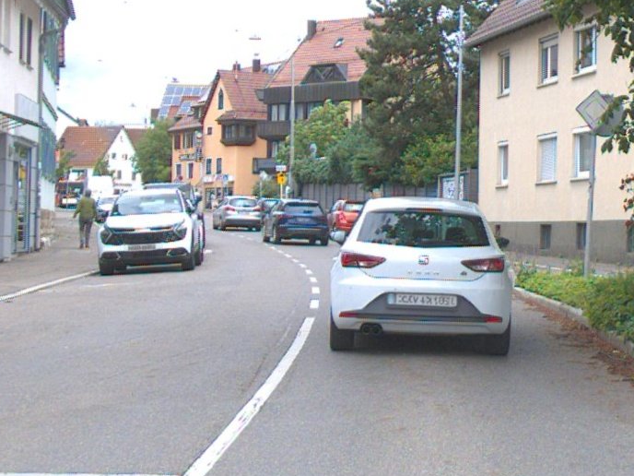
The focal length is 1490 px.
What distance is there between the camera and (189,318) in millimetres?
18173

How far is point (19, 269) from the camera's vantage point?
3135 cm

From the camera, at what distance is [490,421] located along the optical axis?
976 cm

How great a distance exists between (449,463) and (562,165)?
35.7 meters

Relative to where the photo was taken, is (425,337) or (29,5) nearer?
(425,337)

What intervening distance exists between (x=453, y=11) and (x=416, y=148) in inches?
209

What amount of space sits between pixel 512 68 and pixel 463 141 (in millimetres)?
9698

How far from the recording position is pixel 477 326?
13.3m

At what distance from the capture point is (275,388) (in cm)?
1142

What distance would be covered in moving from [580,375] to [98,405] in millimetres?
4197

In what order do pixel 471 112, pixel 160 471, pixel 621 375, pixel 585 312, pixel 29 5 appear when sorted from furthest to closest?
1. pixel 471 112
2. pixel 29 5
3. pixel 585 312
4. pixel 621 375
5. pixel 160 471

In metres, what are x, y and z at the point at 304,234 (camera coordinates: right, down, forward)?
(-0.36, -0.10, 46.83)

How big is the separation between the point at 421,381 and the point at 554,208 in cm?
3264

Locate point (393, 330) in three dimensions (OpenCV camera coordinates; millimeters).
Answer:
(688, 791, 13320)

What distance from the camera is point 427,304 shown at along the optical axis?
13329 mm

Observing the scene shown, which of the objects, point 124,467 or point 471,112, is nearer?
point 124,467

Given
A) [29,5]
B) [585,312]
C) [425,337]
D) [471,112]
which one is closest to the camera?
[425,337]

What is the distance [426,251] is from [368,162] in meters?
47.6

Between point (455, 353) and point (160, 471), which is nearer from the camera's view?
point (160, 471)

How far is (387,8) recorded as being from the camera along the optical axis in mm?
58151

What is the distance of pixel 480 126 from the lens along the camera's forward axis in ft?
185

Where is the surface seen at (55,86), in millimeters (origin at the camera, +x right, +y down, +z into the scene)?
(-7878, -4415, 46236)

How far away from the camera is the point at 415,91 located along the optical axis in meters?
57.6
